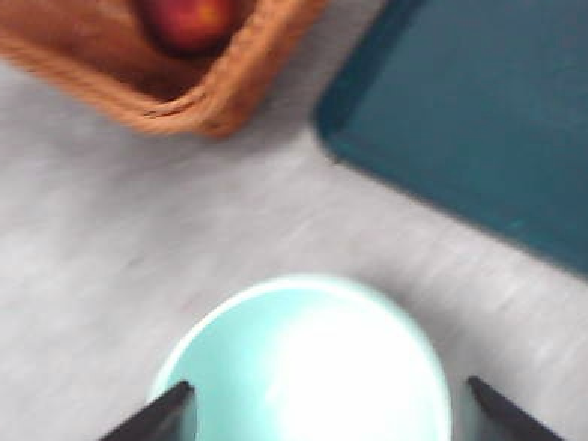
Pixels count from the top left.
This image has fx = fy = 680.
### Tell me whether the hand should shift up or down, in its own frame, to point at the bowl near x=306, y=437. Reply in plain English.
You'd move down.

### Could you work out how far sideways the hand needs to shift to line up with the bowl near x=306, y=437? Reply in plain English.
0.4 inches to the left or so.

